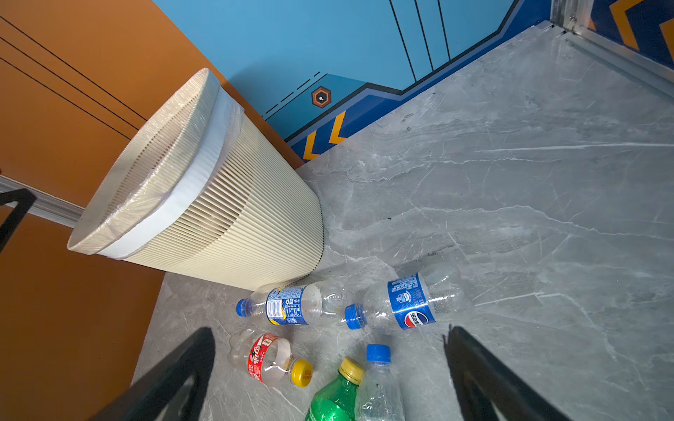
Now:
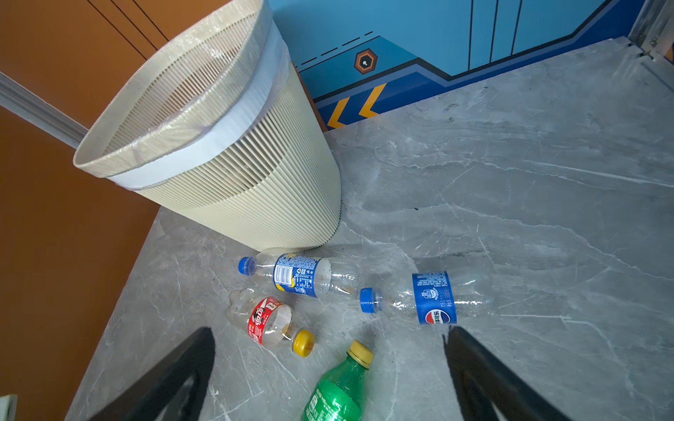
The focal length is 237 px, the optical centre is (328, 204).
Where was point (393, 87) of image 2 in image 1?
[353, 112]
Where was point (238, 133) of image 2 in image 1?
[197, 191]
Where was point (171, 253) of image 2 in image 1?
[180, 311]
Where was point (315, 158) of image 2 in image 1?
[283, 194]
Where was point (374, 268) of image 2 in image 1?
[360, 283]
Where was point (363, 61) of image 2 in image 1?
[319, 97]
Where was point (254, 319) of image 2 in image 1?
[252, 358]
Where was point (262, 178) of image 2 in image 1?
[230, 224]
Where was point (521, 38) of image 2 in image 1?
[453, 43]
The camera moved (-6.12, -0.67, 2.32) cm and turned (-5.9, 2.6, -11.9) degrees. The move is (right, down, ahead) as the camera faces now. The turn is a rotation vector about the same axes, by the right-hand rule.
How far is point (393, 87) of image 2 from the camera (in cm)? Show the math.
Match in image 1: (353, 112)
Lens distortion: small, but non-square pixels can throw off triangulation
Depth by eye ~ 51.2 cm
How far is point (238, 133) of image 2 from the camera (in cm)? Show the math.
Match in image 1: (197, 191)
Lens distortion: small
With the camera's turn undone = (197, 191) rotated by (5.9, -2.6, 11.9) degrees = (189, 137)
Parallax in x = 189 - 238 = -49 px
Pixels from centre = 189 - 328 = -139 px
Depth = (focal length * move right - pixels from centre * move ahead) / parallax = (237 * (-6.12) - (-139) * 2.32) / (-49) = (-1450.44 - (-322.48)) / (-49) = -1127.96 / (-49) = 23.0 cm
